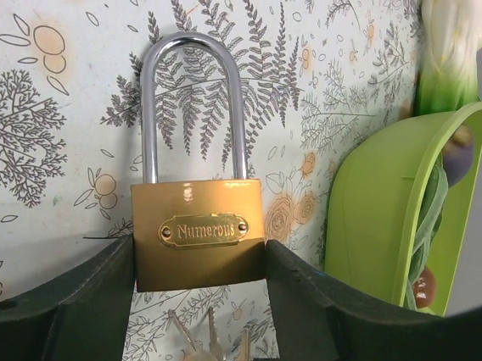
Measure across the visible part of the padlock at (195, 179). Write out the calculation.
Actual size ≈ 11.4 cm
Opposite edges: (187, 33), (201, 286)
Apparent size = √((201 - 187)² + (286 - 33)²) = 253 px
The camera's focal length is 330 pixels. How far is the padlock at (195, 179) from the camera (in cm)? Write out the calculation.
Depth = focal length · actual size / apparent size = 330 · 11.4 / 253 = 14.9 cm
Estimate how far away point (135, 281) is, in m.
0.15
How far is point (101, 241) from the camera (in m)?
0.15
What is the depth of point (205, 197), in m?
0.14
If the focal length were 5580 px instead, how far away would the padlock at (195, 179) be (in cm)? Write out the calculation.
Depth = focal length · actual size / apparent size = 5580 · 11.4 / 253 = 251.4 cm
